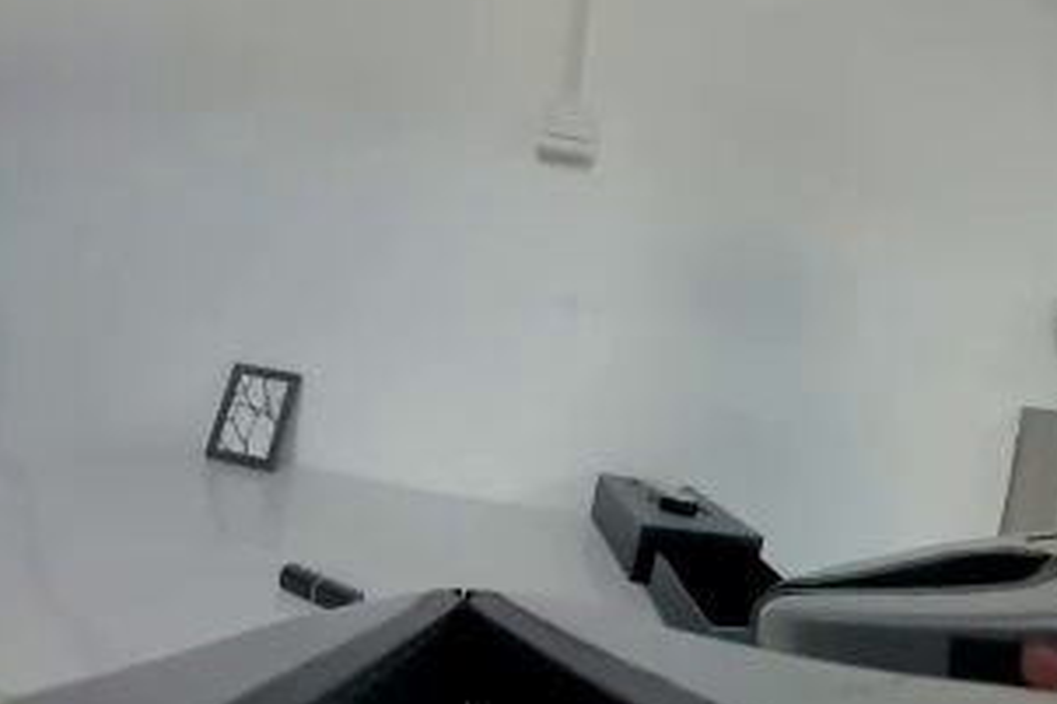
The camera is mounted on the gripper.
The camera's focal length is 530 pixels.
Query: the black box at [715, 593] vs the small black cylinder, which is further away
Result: The black box.
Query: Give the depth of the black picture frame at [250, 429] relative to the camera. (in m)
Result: 0.755 meters.
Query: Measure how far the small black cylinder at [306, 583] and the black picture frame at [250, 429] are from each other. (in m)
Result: 0.404 meters.
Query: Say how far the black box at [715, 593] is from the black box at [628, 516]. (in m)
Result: 0.135 meters.
